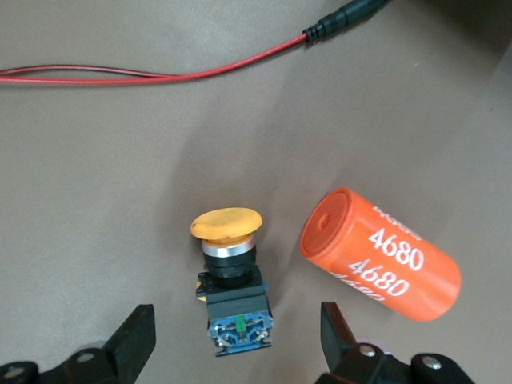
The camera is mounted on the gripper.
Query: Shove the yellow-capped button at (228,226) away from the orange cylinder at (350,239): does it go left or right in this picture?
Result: Left
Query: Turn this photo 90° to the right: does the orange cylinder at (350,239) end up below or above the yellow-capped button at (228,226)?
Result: Below
